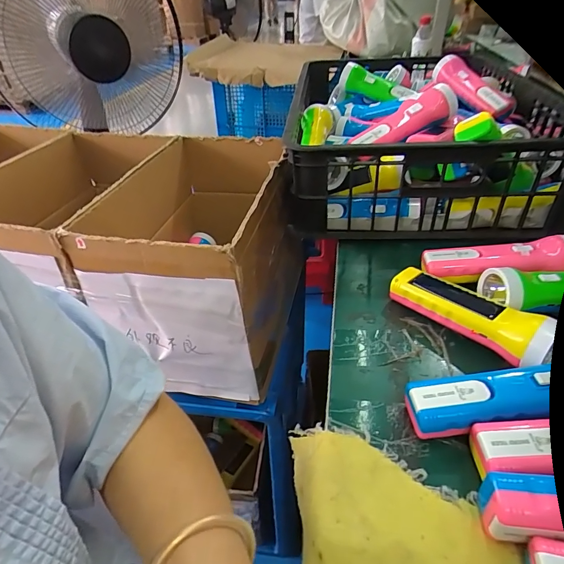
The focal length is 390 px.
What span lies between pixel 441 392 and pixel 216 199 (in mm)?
579

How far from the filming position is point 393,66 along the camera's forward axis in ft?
2.66

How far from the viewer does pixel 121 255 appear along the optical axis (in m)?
0.43

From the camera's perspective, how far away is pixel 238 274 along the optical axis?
411mm

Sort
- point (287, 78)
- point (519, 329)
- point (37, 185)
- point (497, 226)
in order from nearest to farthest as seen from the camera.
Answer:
point (519, 329) < point (497, 226) < point (37, 185) < point (287, 78)

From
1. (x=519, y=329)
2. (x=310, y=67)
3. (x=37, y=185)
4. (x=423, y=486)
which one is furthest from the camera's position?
(x=310, y=67)

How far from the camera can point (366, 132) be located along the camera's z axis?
56.5cm

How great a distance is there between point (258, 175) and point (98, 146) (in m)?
0.31

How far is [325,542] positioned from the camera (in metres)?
0.26

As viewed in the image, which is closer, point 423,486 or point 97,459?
point 97,459

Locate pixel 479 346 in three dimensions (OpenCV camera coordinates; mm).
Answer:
(191, 63, 377)

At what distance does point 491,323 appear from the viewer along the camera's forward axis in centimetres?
35.6

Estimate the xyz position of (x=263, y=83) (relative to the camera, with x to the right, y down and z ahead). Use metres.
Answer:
(-0.060, -0.658, 1.290)

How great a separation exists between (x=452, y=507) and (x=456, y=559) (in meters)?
0.03

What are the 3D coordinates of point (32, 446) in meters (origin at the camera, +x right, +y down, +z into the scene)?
(-0.118, 0.078, 0.184)

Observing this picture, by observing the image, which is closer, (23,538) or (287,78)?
(23,538)

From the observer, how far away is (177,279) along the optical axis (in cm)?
43.5

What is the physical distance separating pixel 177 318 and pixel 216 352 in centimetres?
6.4

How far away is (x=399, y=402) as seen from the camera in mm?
342

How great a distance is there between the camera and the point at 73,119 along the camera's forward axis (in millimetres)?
909

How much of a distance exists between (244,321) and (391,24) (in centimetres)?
120.0

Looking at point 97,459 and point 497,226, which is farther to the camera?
point 497,226

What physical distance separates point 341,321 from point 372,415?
0.11m
